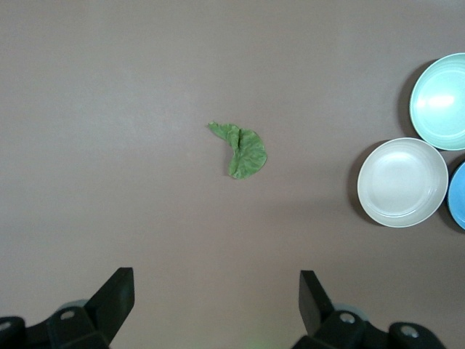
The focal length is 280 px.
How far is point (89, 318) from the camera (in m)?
0.110
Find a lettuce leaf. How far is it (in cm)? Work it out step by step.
Pixel: (243, 152)
Edges: (230, 123), (252, 174)
Size in pixels = √((252 − 230)² + (174 − 123)²) = 56 px
Physical size ≈ 12.2 cm
Depth = focal length × physical size / size in pixels = 280 × 12.2 / 56 = 61.0 cm
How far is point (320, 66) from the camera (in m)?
0.598
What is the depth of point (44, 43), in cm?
59.1
